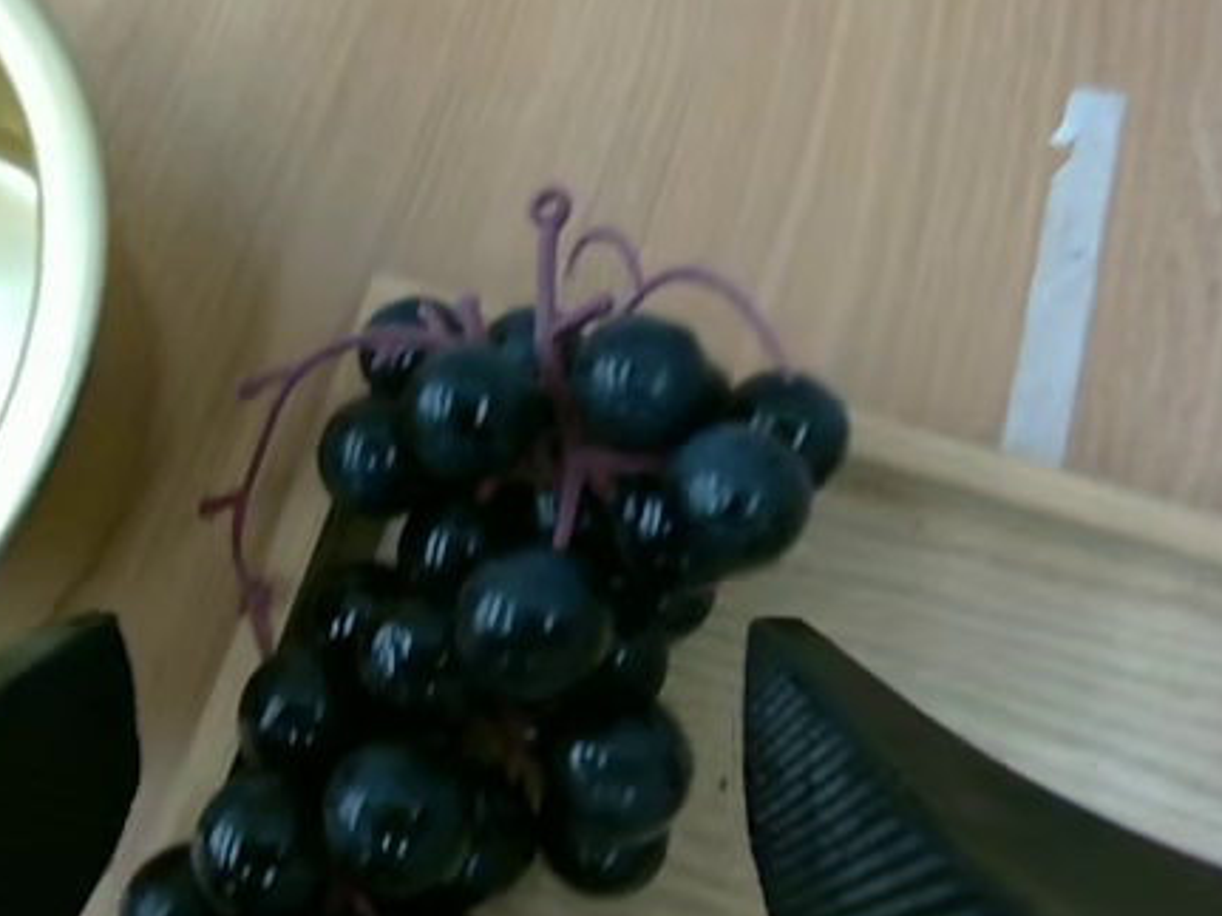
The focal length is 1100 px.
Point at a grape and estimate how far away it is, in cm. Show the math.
Position in the image: (528, 613)
Edges: (455, 626), (613, 626)
Span in the image = 613 - 455 = 158 px
True span ≈ 2.1 cm
Distance from the camera = focal length × true span / span in the image = 1100 × 2.1 / 158 = 14.6 cm
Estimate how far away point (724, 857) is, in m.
0.189
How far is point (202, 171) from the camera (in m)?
0.244
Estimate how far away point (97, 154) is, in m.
0.166
